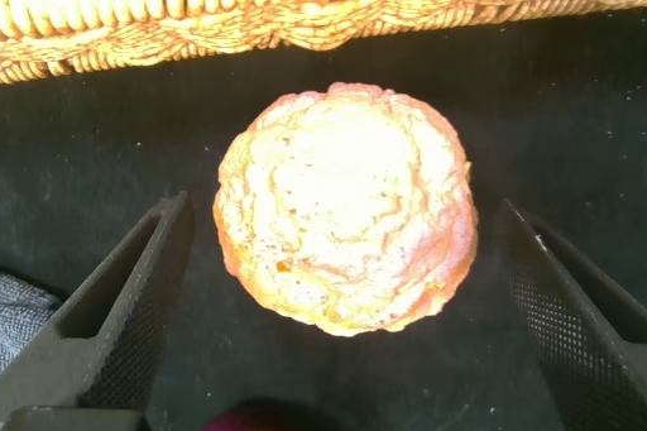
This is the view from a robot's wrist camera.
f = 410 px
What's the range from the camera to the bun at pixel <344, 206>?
Somewhere near 3.6 in.
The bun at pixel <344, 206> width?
Roughly 2.6 in.
